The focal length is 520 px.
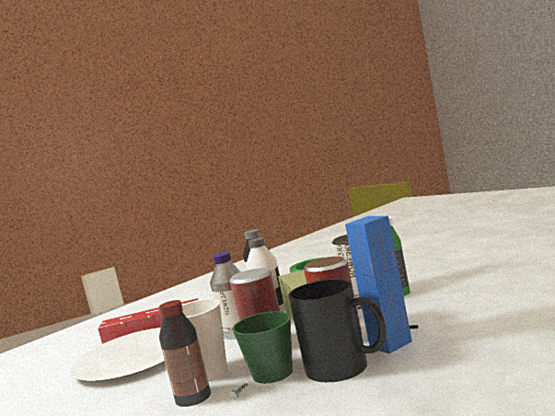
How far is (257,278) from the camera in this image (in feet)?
2.553

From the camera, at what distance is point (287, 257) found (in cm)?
142.9

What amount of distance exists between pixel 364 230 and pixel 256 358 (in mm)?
221

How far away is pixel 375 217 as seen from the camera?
0.718 meters

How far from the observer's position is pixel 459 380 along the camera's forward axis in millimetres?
609

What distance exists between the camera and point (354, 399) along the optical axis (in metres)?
0.611

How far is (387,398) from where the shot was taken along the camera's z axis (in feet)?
1.967

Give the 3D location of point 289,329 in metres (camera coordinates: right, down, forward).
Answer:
(0.016, 0.163, 0.703)

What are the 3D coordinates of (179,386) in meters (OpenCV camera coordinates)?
(-0.128, 0.233, 0.672)

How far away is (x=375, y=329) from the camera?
0.724m

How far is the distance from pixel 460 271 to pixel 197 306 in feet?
1.678

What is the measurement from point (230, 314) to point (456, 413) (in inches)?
16.80

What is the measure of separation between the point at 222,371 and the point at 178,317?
128 millimetres

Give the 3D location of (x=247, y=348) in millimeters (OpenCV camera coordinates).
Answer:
(-40, 186, 689)

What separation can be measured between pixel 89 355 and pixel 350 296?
0.515 meters

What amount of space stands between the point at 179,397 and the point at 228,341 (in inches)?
8.26

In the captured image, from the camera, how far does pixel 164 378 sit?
780mm

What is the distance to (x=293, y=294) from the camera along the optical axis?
0.708m
